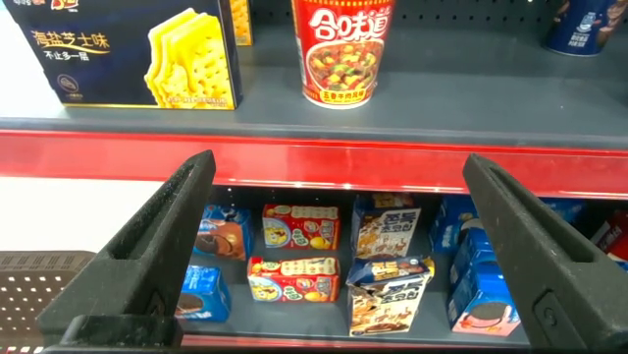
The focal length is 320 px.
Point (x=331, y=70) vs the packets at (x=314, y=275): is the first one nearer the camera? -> yes
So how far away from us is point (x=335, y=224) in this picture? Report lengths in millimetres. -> 604
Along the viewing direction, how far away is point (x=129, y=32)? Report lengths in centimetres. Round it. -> 25
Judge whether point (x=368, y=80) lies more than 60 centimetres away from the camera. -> no
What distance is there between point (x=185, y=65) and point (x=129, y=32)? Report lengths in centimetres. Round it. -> 5
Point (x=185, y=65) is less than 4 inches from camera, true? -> no
